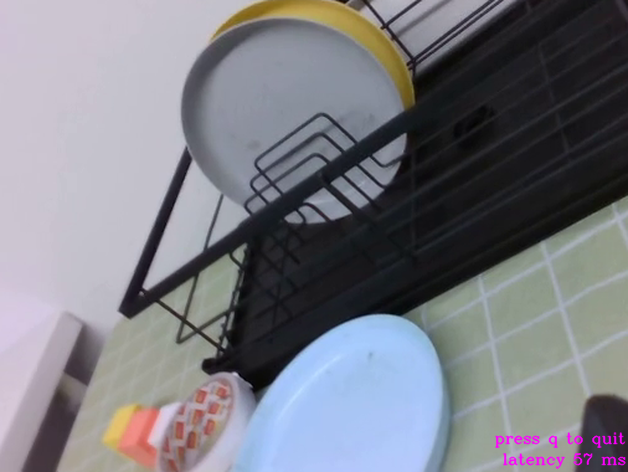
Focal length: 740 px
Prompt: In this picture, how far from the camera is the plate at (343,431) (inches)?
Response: 17.7 in

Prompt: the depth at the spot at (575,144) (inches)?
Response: 17.9 in

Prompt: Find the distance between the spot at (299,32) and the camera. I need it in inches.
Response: 21.0 in

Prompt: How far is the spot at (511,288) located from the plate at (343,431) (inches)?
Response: 5.2 in

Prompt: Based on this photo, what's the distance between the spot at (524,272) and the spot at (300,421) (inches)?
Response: 6.7 in

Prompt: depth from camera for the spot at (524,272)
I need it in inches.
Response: 17.0 in

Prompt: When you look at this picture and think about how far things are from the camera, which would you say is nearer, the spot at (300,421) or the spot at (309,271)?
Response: The spot at (300,421)

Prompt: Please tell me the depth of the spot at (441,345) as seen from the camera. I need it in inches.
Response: 17.4 in

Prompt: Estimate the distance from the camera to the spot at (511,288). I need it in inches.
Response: 16.9 in

